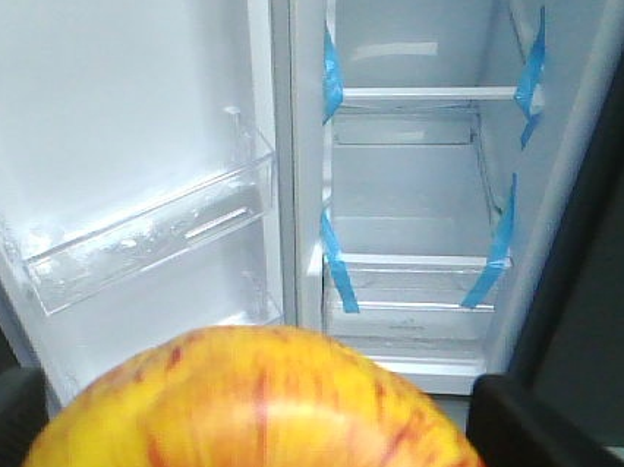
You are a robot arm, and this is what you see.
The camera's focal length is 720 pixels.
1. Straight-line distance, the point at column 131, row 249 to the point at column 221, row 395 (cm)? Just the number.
63.6
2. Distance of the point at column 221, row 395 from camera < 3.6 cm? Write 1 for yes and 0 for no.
0
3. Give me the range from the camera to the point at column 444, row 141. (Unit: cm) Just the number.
139.2
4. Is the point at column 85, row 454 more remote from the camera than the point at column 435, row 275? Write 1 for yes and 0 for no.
0
